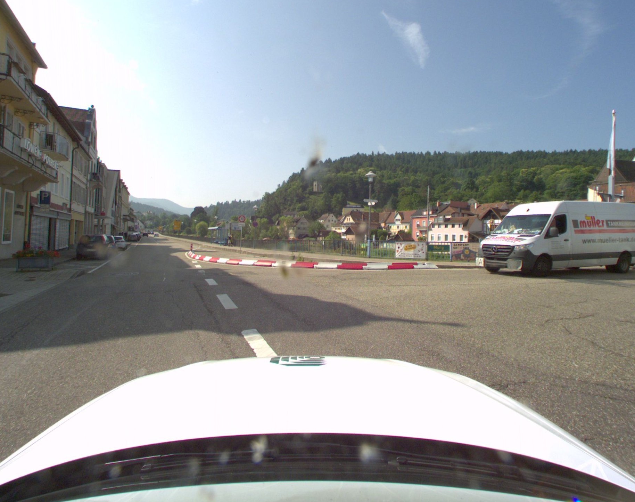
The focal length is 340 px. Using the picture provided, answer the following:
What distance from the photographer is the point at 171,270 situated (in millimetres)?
13068

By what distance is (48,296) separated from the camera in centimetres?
748

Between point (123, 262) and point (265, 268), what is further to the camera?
point (123, 262)

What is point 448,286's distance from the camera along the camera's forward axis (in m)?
9.00

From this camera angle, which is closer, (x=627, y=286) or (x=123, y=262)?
(x=627, y=286)

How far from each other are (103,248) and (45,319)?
15778mm

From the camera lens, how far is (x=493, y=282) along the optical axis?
9733 millimetres

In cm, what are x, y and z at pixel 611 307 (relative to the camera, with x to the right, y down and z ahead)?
(545, 102, 684)

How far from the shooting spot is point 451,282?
9.83m

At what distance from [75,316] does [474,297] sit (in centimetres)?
784

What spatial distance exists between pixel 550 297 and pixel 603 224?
24.6 feet

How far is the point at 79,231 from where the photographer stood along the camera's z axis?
109 ft

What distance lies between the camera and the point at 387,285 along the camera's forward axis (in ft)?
30.1

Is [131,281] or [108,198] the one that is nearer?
[131,281]

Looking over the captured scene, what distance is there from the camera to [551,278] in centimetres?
1096

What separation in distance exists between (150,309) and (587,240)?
13.8 m

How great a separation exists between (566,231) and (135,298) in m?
13.6

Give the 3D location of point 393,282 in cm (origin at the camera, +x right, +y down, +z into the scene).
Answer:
(207, 84, 978)

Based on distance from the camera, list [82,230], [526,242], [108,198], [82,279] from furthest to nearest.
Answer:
[108,198] → [82,230] → [526,242] → [82,279]

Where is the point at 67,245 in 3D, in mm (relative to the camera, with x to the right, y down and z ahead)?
(-21011, -447, 26716)

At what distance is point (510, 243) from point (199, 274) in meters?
10.6

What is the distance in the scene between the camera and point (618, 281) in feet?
33.9

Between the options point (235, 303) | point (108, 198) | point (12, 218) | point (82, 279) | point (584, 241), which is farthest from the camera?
point (108, 198)
